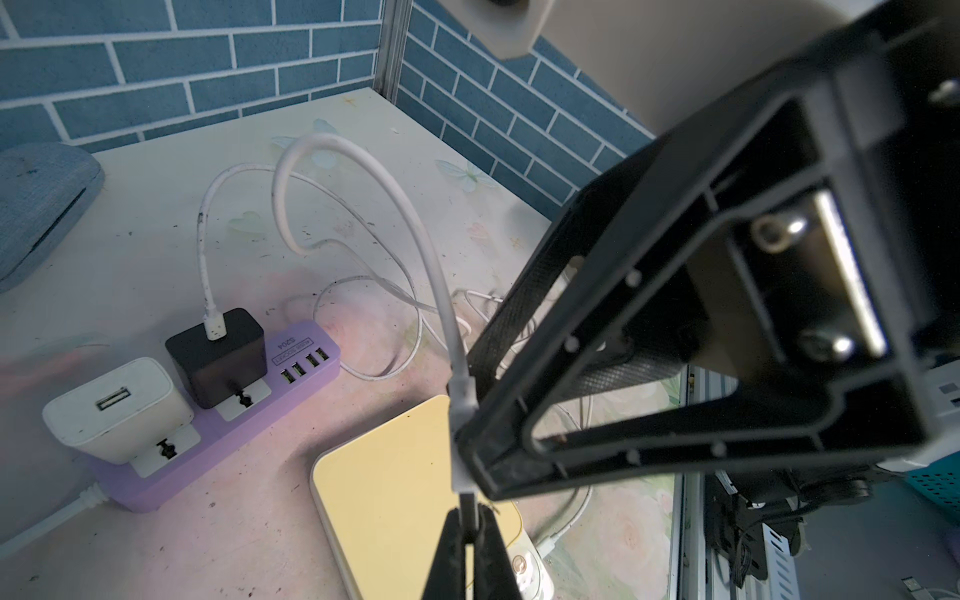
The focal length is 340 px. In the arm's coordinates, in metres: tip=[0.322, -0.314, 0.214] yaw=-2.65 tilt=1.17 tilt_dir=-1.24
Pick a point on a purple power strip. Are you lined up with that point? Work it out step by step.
Purple power strip: pixel (138, 492)
Spot straight below the gripper: (378, 564)
Gap right in the image: about -0.144 m
Gap up in the image: about 0.030 m
Image right, in the arm's axes = (cos(yaw), sin(yaw)) = (cos(-2.65), sin(-2.65)) = (-0.882, -0.472)
Image up, in the arm's axes = (-sin(yaw), cos(yaw)) = (0.472, -0.882)
Move = gap right * image right + gap up * image up = -0.144 * (-0.882, -0.472) + 0.030 * (0.472, -0.882) = (0.141, 0.042) m
Goal = tip + move = (0.322, -0.314) + (0.141, 0.042) = (0.463, -0.272) m
Distance to move = sqrt(0.141^2 + 0.042^2) = 0.147 m
Lined up (within 0.02 m)? 0.147 >= 0.02, so no
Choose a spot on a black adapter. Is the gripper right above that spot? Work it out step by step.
Black adapter: pixel (221, 365)
Spot straight below the gripper: (378, 564)
Gap right in the image: about -0.118 m
Gap up in the image: about 0.091 m
Image right, in the arm's axes = (cos(yaw), sin(yaw)) = (cos(-2.65), sin(-2.65)) = (-0.882, -0.472)
Image up, in the arm's axes = (-sin(yaw), cos(yaw)) = (0.472, -0.882)
Move = gap right * image right + gap up * image up = -0.118 * (-0.882, -0.472) + 0.091 * (0.472, -0.882) = (0.147, -0.025) m
Goal = tip + move = (0.322, -0.314) + (0.147, -0.025) = (0.469, -0.339) m
Distance to move = sqrt(0.147^2 + (-0.025)^2) = 0.149 m
Lined up (within 0.02 m)? 0.149 >= 0.02, so no
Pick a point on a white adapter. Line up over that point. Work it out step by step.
White adapter: pixel (121, 413)
Spot straight below the gripper: (378, 564)
Gap right in the image: about -0.146 m
Gap up in the image: about 0.052 m
Image right, in the arm's axes = (cos(yaw), sin(yaw)) = (cos(-2.65), sin(-2.65)) = (-0.882, -0.472)
Image up, in the arm's axes = (-sin(yaw), cos(yaw)) = (0.472, -0.882)
Move = gap right * image right + gap up * image up = -0.146 * (-0.882, -0.472) + 0.052 * (0.472, -0.882) = (0.153, 0.023) m
Goal = tip + move = (0.322, -0.314) + (0.153, 0.023) = (0.475, -0.291) m
Distance to move = sqrt(0.153^2 + 0.023^2) = 0.155 m
Lined up before moving (within 0.02 m)? 0.155 >= 0.02, so no
